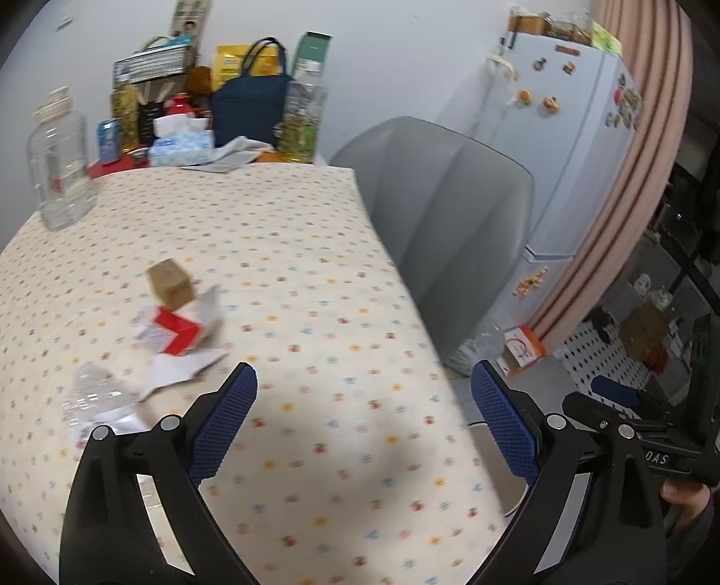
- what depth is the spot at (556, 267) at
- From where the picture was taken, the spot at (556, 267) is about 104.3 cm away.
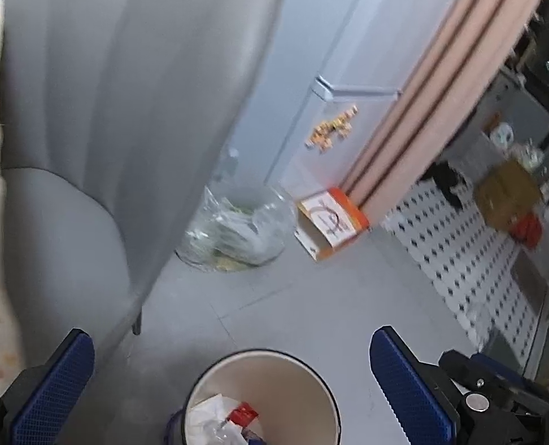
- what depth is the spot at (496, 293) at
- From where the picture was taken, the spot at (496, 293) is about 165.2 cm away.
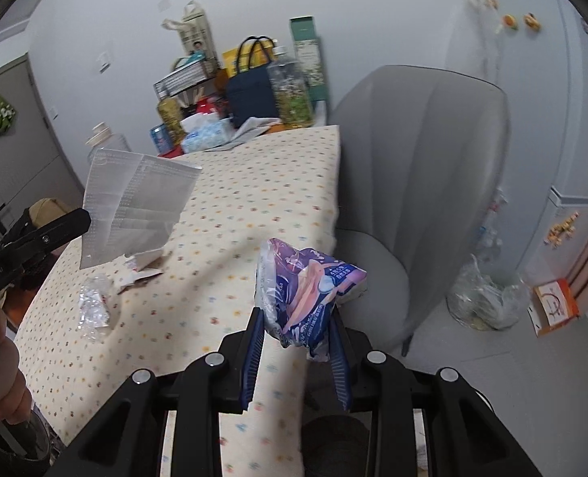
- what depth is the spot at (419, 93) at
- From where the picture was taken, the spot at (419, 93) is about 41.4 cm away.
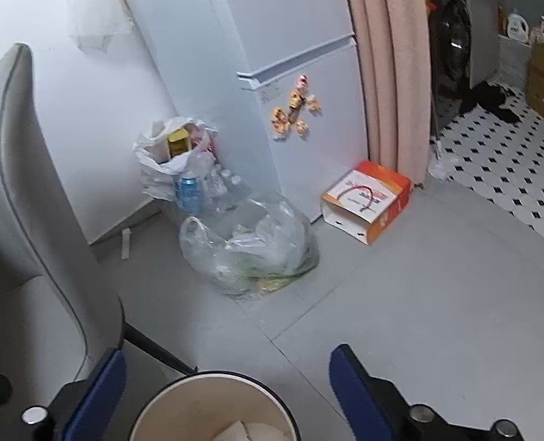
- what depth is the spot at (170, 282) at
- From where the picture was taken, the spot at (170, 282) is about 108.4 cm away.
